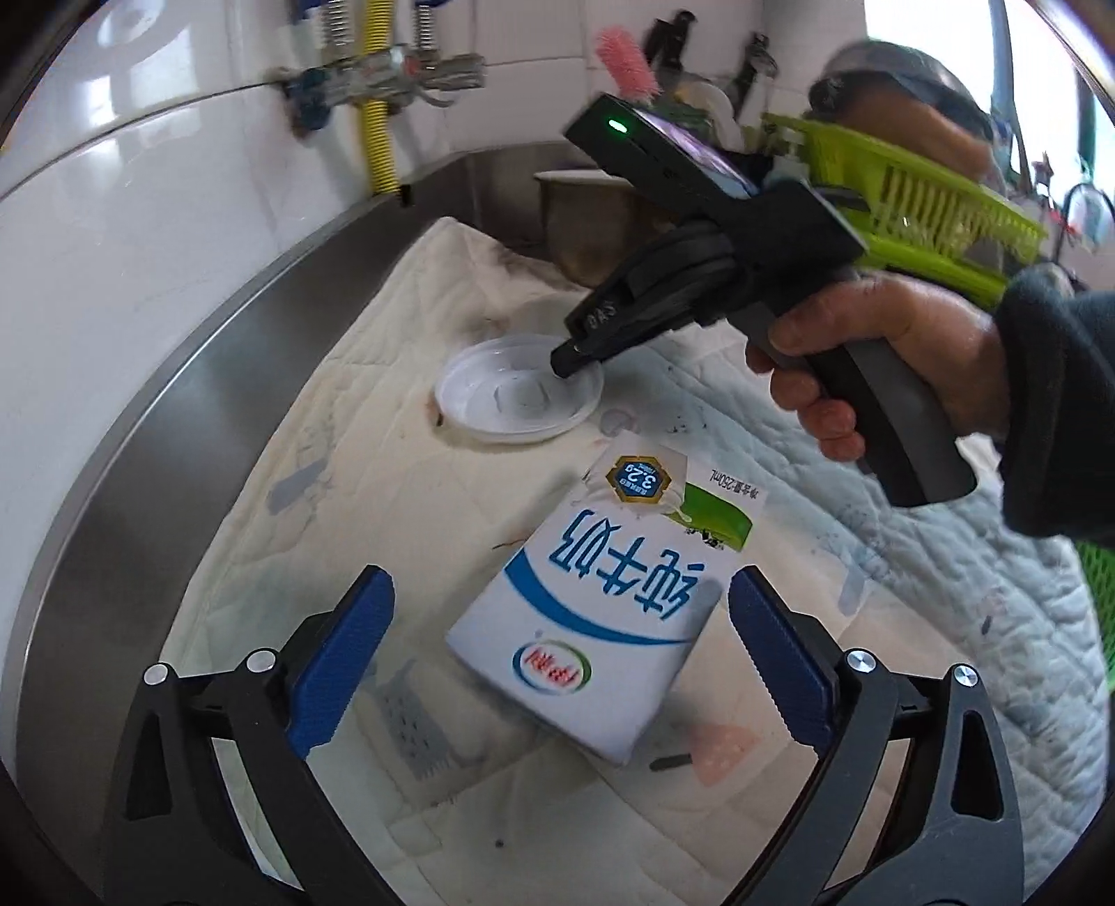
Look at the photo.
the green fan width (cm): No green fan in this image
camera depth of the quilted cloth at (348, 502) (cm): 19.7
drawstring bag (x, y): Can't see any drawstring bag
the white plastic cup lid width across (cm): 9.6
